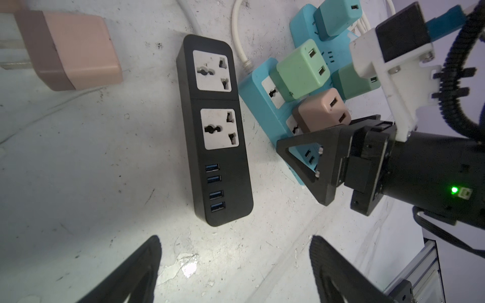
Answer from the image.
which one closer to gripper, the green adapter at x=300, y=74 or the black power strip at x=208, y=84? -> The black power strip, it's closer.
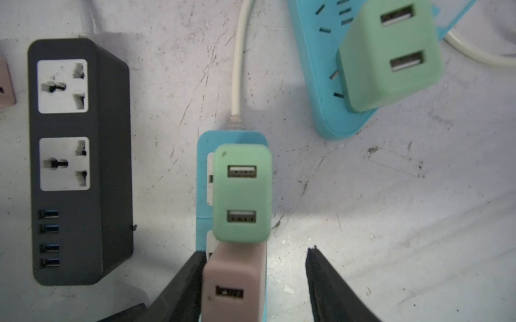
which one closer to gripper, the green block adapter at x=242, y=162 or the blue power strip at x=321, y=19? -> The green block adapter, it's closer.
